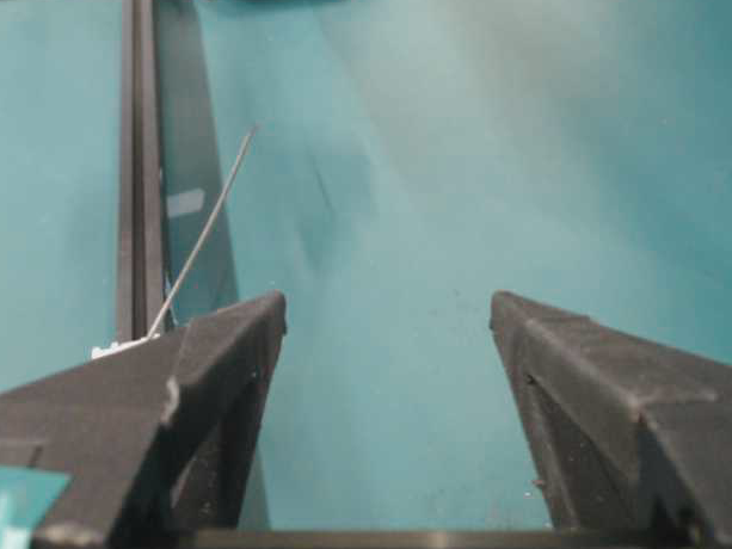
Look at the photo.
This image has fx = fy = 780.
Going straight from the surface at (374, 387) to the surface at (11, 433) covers 252mm.
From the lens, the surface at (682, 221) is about 390mm away.
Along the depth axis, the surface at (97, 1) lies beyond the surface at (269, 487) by 312mm.
